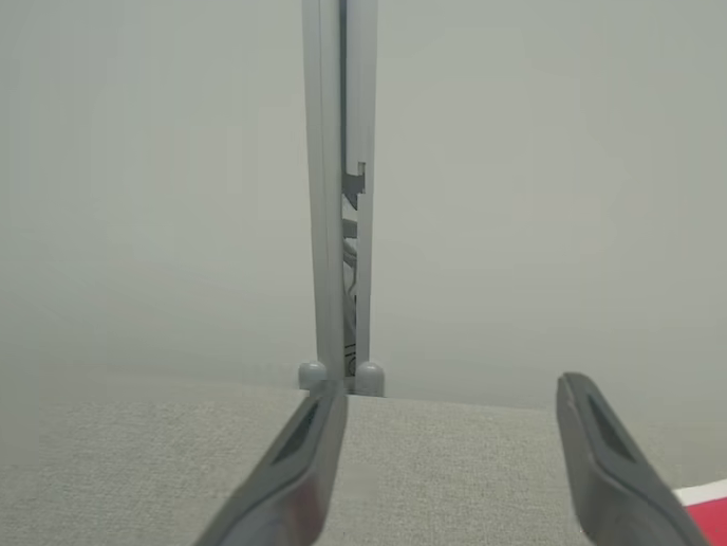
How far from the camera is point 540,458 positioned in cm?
34.5

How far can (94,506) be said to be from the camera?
31.9 cm

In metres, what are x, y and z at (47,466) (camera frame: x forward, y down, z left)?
(0.358, 0.125, 0.203)

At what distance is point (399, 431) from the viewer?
0.379 m

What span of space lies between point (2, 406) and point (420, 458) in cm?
32.7

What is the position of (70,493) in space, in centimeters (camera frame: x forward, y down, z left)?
(33.0, 13.3, 17.5)

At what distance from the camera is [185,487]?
330mm

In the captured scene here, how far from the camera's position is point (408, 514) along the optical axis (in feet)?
0.982

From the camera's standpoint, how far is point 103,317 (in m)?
0.691

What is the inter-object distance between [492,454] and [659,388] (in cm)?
39.6

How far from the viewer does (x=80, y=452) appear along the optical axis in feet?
1.216

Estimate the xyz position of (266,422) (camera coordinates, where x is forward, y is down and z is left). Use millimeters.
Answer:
(396, 111, 71)

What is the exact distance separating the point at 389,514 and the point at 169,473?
0.145 metres

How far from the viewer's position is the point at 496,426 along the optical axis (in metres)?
0.382

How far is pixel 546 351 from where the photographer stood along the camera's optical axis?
0.625m
